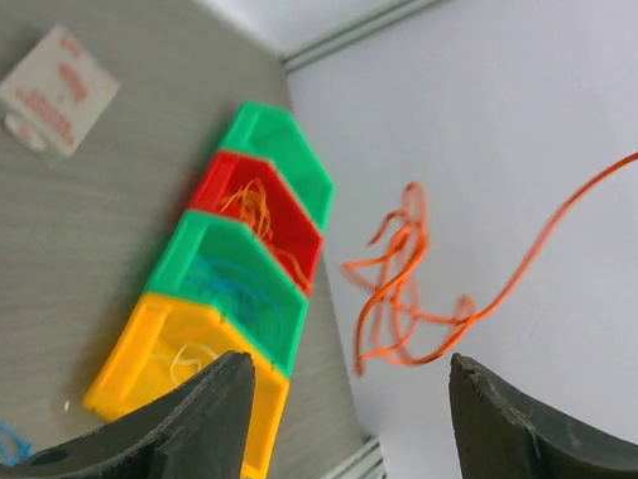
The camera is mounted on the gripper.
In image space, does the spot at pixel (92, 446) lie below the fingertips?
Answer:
Yes.
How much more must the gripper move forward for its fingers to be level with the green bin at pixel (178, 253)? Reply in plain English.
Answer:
In the pointing direction, the distance still to close between the jaws and the green bin at pixel (178, 253) is 282 millimetres.
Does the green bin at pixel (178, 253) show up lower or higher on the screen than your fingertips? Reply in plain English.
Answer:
The green bin at pixel (178, 253) is higher in the photo.
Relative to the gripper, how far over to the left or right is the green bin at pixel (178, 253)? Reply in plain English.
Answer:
The left-right offset of the green bin at pixel (178, 253) with respect to the end effector is 180 millimetres left.
